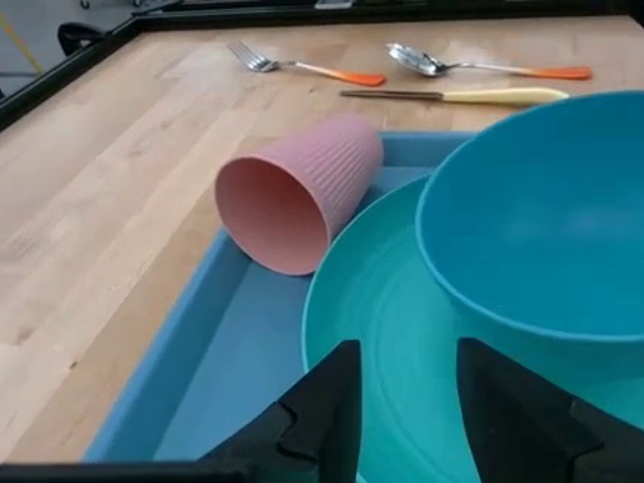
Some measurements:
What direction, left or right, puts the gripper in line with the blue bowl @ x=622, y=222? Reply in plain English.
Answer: That's right.
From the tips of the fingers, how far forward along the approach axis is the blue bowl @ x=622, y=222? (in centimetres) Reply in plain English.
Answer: 13.0 centimeters.
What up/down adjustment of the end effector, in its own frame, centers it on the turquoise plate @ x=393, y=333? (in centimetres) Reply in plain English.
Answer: Move 6.2 centimeters down.
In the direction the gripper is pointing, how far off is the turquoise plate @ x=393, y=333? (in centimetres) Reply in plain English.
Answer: About 13.1 centimeters.
